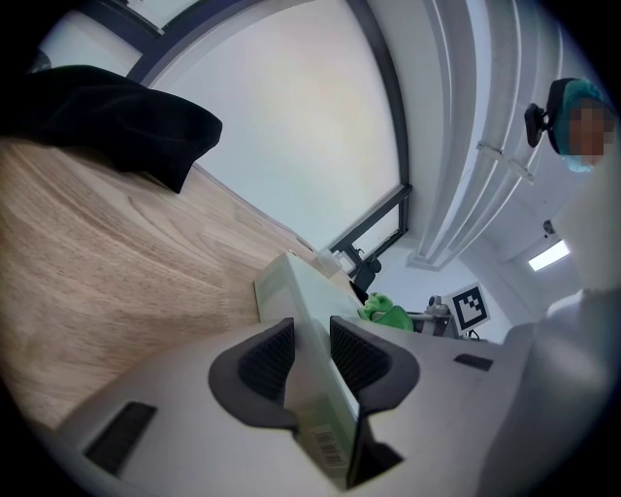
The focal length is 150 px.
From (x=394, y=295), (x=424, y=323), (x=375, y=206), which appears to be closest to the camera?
(x=424, y=323)

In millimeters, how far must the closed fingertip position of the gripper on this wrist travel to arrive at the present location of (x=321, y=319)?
15

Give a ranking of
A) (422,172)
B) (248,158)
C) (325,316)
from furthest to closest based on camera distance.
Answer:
1. (422,172)
2. (248,158)
3. (325,316)

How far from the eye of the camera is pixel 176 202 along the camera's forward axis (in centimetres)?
13.3

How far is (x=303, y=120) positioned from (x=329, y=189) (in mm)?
464

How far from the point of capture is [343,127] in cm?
67.4

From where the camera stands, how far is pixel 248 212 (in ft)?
1.04

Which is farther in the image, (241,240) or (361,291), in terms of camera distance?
(361,291)

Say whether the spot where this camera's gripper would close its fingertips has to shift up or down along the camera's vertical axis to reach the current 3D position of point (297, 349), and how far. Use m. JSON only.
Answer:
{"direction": "down", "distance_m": 0.028}

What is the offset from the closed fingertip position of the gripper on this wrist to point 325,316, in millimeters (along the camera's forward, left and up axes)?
(19, -7, -9)

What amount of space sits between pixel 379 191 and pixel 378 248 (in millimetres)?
1003

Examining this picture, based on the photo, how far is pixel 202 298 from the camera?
100 millimetres

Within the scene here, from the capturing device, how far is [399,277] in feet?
8.24

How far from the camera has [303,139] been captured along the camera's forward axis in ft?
2.12

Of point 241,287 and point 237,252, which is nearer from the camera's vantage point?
point 241,287

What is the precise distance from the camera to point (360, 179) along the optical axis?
1.00 meters

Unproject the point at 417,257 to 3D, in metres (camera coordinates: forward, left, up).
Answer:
(2.465, -2.090, -0.157)

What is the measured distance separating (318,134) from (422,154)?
2.609 feet

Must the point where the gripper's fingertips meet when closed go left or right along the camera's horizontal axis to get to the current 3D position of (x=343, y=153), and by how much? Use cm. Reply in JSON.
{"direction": "right", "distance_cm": 20.4}

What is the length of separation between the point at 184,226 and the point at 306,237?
1.07 m

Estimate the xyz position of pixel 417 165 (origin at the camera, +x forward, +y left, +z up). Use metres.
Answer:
(0.928, -0.869, 0.677)

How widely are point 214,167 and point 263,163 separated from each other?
0.765 feet

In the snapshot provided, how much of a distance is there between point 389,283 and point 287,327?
9.671ft

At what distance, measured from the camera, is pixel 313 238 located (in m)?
1.24

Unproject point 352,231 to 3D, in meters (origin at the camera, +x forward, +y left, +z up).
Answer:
(1.352, -0.409, 0.172)

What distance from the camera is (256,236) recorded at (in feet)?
0.88
